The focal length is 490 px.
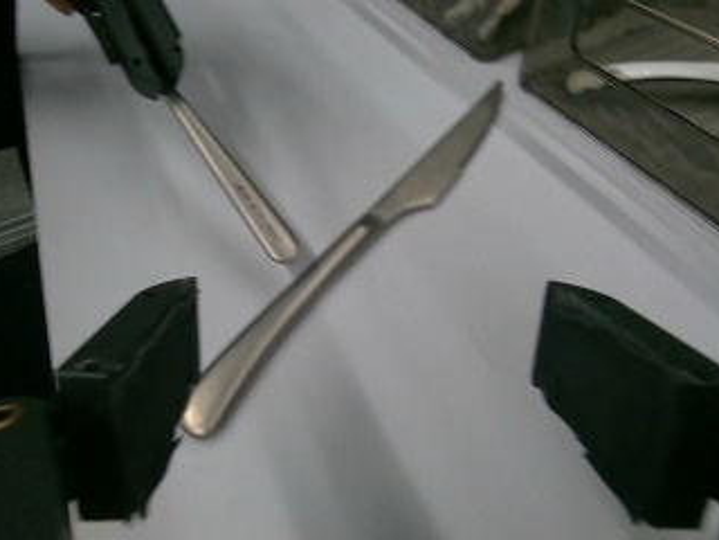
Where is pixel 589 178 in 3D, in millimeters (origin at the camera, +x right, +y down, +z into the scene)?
(103, -41, 228)

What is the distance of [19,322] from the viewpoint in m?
0.267

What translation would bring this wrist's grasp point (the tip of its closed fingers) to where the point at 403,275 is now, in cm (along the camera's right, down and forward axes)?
(1.8, -0.6, 9.0)

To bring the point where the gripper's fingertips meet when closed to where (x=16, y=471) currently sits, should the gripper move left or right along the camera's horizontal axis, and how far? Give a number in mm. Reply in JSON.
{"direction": "left", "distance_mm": 36}

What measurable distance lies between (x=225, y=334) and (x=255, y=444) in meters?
0.046

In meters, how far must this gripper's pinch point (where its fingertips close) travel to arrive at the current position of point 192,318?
0.040

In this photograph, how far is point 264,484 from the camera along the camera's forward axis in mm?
156

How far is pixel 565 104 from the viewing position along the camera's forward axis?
0.250 m

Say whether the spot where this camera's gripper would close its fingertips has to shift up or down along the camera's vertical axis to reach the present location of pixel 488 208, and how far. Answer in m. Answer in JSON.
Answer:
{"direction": "up", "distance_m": 0.036}

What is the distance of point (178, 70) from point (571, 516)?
0.709 feet

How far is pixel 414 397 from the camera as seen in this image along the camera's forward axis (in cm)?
17.1

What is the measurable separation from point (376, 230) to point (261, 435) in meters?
0.098

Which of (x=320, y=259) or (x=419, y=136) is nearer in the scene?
(x=320, y=259)

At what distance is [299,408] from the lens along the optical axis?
17.1 centimetres

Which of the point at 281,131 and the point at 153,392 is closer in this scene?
the point at 153,392

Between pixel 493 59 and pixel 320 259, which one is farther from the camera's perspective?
pixel 493 59

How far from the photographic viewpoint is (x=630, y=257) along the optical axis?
0.202 meters

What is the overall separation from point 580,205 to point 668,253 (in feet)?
0.123

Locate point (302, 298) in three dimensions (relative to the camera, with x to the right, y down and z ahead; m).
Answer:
(-0.024, 0.012, 0.198)

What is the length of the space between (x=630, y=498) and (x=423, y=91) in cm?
24.3

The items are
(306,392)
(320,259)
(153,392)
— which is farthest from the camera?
(320,259)

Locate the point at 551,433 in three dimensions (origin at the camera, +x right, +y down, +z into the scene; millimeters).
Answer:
(61, 53, 162)

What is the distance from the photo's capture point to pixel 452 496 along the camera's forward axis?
0.152 metres

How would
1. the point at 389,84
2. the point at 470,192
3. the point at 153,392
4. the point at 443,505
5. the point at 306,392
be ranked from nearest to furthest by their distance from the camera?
the point at 153,392 → the point at 443,505 → the point at 306,392 → the point at 470,192 → the point at 389,84

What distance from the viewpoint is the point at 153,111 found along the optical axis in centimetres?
28.5

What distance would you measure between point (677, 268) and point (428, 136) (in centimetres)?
12.4

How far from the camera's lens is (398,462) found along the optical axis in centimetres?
15.9
